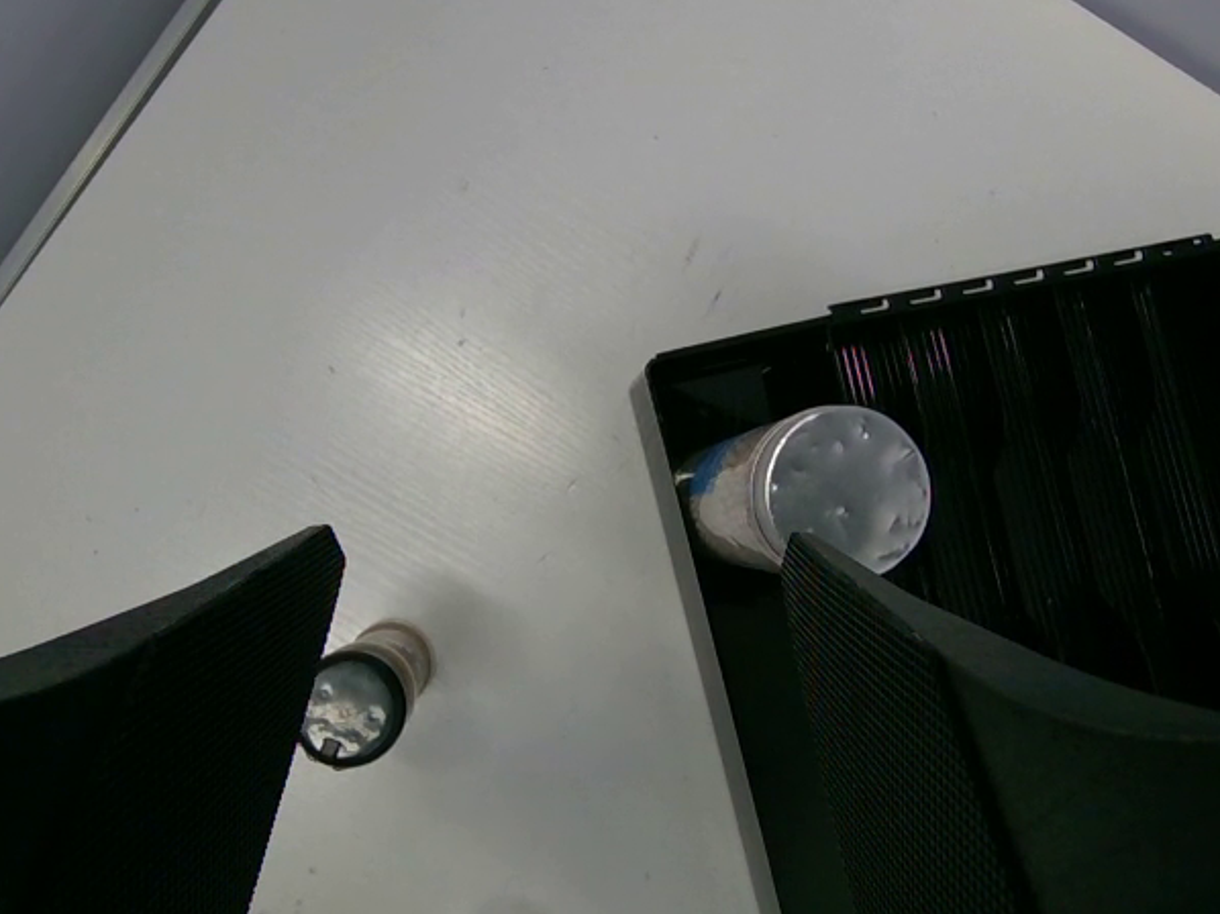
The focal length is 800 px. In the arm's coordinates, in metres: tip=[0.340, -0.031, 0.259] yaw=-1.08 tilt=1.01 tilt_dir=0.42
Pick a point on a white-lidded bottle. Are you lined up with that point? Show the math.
White-lidded bottle: at (817, 490)
Where the gripper would land if lowered straight down: (529, 549)
Offset right in the image ≈ 0.088 m
Offset up in the image ≈ 0.019 m
Image right, in the arm's axes = (cos(yaw), sin(yaw)) = (cos(-1.08), sin(-1.08)) = (0.471, -0.882)
Image up, in the arm's axes = (-sin(yaw), cos(yaw)) = (0.882, 0.471)
Move = offset right * image right + offset up * image up = 0.088 * (0.471, -0.882) + 0.019 * (0.882, 0.471) = (0.058, -0.069) m
New position = tip + move = (0.340, -0.031) + (0.058, -0.069) = (0.398, -0.100) m
Length of the move = sqrt(0.058^2 + (-0.069)^2) = 0.090 m
Lined up (within 0.02 m)? 0.090 >= 0.02, so no
